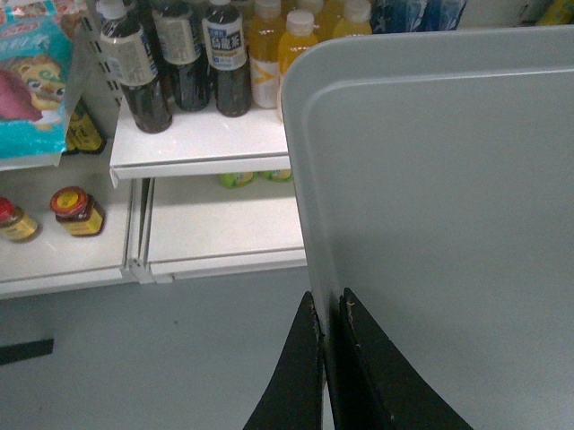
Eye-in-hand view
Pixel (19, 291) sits 80cm from the camera.
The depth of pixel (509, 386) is 9cm.
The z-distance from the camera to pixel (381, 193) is 12cm.
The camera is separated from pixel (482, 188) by 13cm.
